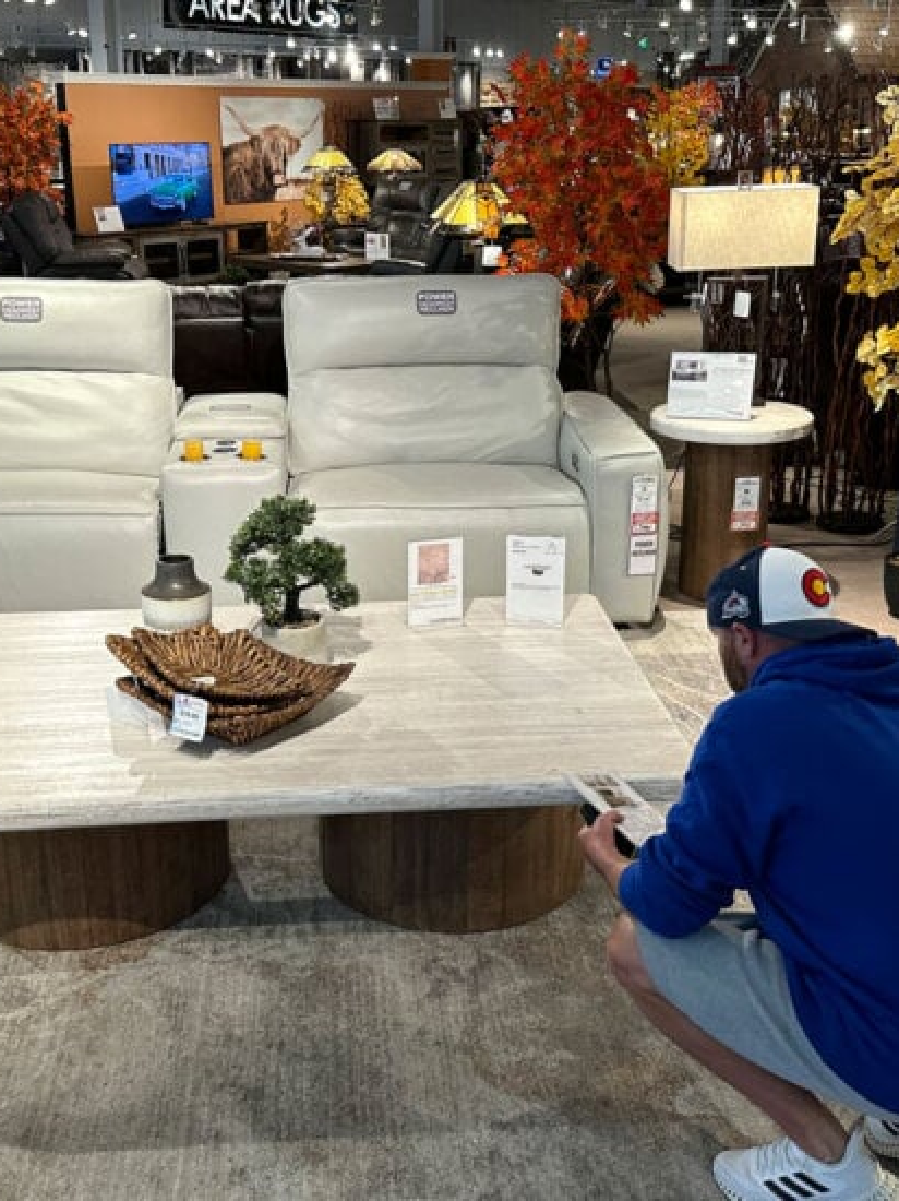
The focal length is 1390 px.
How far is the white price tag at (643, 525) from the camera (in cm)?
389.5
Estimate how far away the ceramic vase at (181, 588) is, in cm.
273.4
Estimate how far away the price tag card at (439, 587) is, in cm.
295.5
